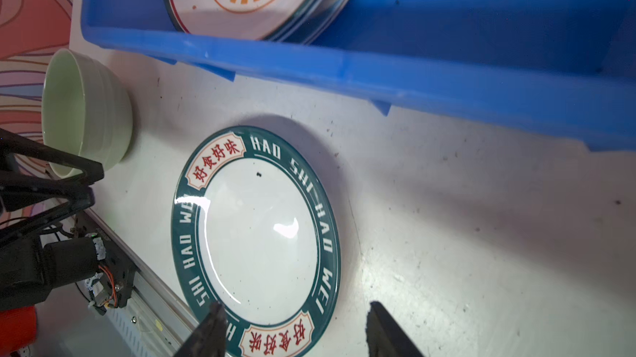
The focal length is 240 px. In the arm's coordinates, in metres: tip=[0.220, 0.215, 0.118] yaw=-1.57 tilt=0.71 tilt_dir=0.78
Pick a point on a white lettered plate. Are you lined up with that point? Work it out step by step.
White lettered plate: at (256, 245)
Going straight down, the gripper lands at: (366, 249)
Error right in the picture ≈ -0.105 m
Error up in the picture ≈ -0.009 m
Picture right, in the arm's axes = (cos(yaw), sin(yaw)) = (cos(-1.57), sin(-1.57)) = (0.001, -1.000)
Picture up, in the arm's axes = (-sin(yaw), cos(yaw)) = (1.000, 0.001)
Move = error right * picture right + error up * picture up = -0.105 * (0.001, -1.000) + (-0.009) * (1.000, 0.001) = (-0.009, 0.105) m
Target = tip + move = (0.220, 0.215) + (-0.009, 0.105) = (0.211, 0.320) m
Length of the move = sqrt((-0.009)^2 + 0.105^2) = 0.105 m
Lined up (within 0.02 m)? 0.105 >= 0.02, so no
